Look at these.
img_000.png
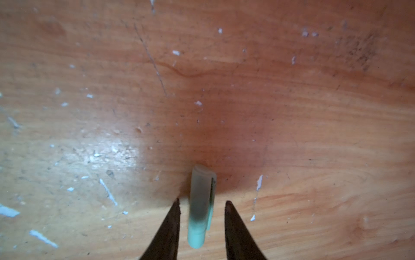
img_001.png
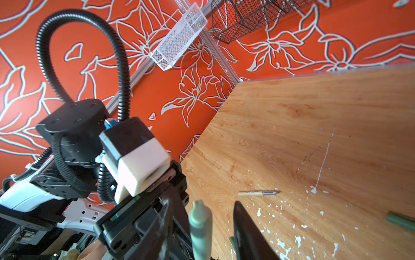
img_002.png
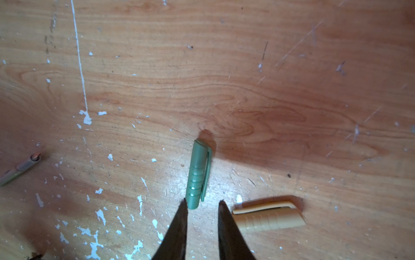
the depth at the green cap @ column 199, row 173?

Roughly 12.2 cm.

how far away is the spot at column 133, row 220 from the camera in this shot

Roughly 16.0 cm.

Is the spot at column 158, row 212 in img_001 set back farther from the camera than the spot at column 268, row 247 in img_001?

Yes.

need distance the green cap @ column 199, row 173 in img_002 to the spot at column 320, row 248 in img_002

Roughly 11.7 cm.

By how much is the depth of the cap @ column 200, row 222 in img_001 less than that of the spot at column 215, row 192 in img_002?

5.6 cm.

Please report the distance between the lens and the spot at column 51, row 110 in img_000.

Roughly 7.2 cm.

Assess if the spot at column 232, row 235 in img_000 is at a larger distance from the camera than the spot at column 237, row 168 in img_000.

No.

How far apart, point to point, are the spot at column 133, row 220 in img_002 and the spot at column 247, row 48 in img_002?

Roughly 19.4 cm.

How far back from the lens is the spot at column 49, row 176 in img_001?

Roughly 20.2 cm.

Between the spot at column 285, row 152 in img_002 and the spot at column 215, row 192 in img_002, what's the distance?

Roughly 6.9 cm.

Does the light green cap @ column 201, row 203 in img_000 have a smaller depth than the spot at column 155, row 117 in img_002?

Yes.

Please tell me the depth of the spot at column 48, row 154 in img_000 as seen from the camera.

Roughly 7.8 cm.

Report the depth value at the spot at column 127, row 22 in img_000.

Roughly 6.7 cm.

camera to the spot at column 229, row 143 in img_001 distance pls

Roughly 62.2 cm.

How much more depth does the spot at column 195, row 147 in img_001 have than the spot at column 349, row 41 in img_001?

Roughly 36.4 cm.

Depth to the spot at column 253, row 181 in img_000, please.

Roughly 11.0 cm.

